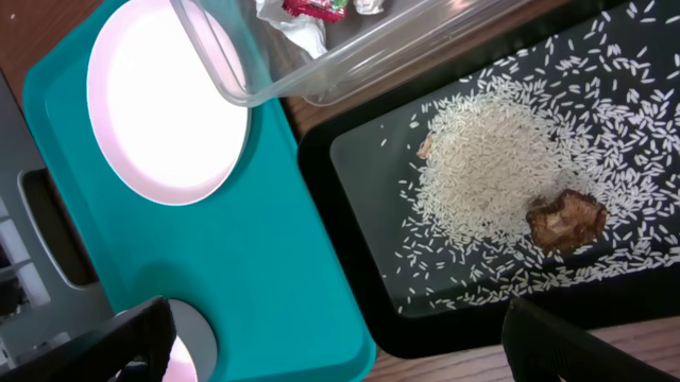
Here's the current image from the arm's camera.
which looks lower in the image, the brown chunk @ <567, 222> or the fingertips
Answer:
The fingertips are lower in the image.
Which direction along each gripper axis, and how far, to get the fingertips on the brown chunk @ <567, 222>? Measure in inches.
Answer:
You'd move 5.8 in to the right, 1.5 in down and 4.7 in forward.
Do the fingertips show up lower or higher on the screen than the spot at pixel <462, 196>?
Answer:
In the camera image, the fingertips appear lower than the spot at pixel <462, 196>.
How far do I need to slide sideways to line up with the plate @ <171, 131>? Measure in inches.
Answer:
That's 6.4 in to the left.
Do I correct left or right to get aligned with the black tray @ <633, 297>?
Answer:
Right for the black tray @ <633, 297>.
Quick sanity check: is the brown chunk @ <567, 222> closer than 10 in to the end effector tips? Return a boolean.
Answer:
true
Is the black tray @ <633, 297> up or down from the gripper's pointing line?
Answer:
In the tool frame, pointing straight at the black tray @ <633, 297> requires the gripper to move down.
